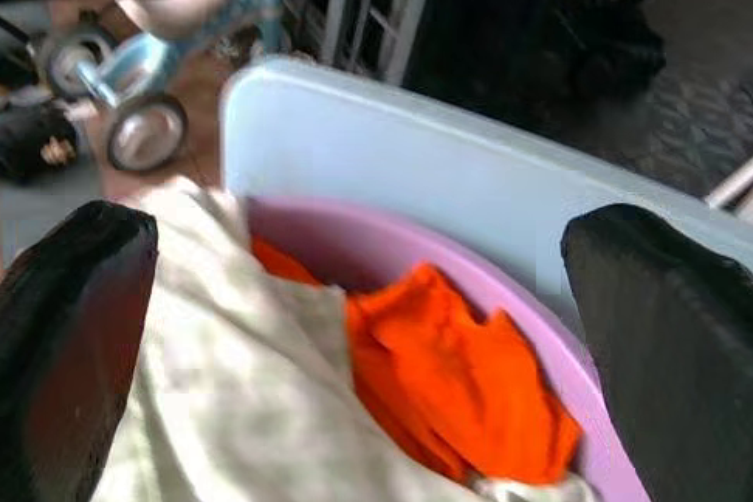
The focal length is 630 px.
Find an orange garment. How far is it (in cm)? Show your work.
Location: (453, 366)
Edges: (383, 290), (527, 482)
Size in pixels = sqrt((527 - 383)^2 + (482 - 290)^2) = 240 px
True size ≈ 11.7 cm
Depth = focal length * true size / size in pixels = 630 * 11.7 / 240 = 30.7 cm
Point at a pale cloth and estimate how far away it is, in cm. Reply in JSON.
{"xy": [237, 445], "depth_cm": 26.7}
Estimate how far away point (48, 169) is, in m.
1.191
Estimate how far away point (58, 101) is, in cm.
132.2
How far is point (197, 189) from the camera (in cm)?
35.5
